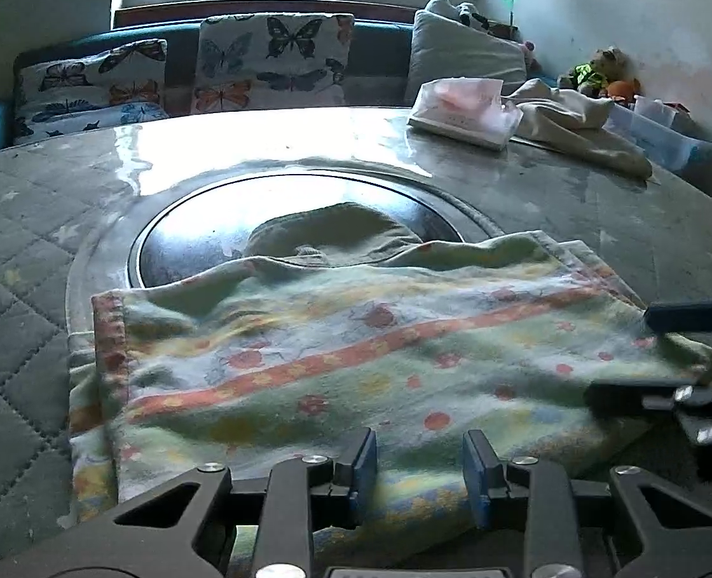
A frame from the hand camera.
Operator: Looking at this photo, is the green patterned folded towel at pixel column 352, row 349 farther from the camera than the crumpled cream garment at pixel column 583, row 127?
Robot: nope
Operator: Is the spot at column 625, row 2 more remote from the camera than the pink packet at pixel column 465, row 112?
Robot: yep
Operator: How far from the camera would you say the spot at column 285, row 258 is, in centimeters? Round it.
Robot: 28 centimeters
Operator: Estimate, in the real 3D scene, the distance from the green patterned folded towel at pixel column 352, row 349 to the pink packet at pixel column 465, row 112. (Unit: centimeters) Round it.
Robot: 42 centimeters
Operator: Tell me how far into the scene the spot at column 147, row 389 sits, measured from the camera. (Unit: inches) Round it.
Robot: 7 inches
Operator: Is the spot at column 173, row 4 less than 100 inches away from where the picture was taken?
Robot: yep
